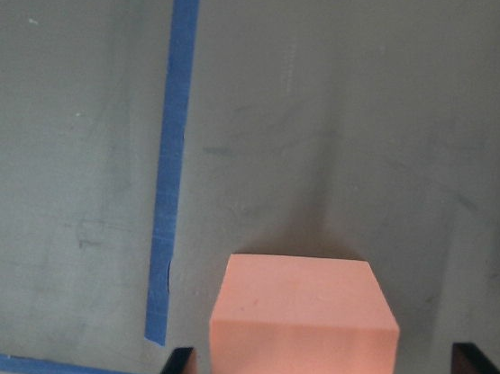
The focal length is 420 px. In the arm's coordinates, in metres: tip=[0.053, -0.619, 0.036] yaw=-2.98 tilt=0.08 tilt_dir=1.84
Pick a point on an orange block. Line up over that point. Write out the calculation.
Orange block: at (304, 328)
Where the gripper would land: (321, 355)
Error right in the picture ≈ -0.006 m
Error up in the picture ≈ 0.023 m
Picture right, in the arm's axes = (cos(yaw), sin(yaw)) = (cos(-2.98), sin(-2.98)) = (-0.987, -0.161)
Picture up, in the arm's axes = (-sin(yaw), cos(yaw)) = (0.161, -0.987)
Move = error right × picture right + error up × picture up = -0.006 × (-0.987, -0.161) + 0.023 × (0.161, -0.987) = (0.010, -0.022) m
Goal = tip + move = (0.053, -0.619) + (0.010, -0.022) = (0.063, -0.641) m
Length of the move = √(0.010² + (-0.022)²) = 0.024 m
Already lined up (within 0.02 m)? 0.024 ≥ 0.02, so no
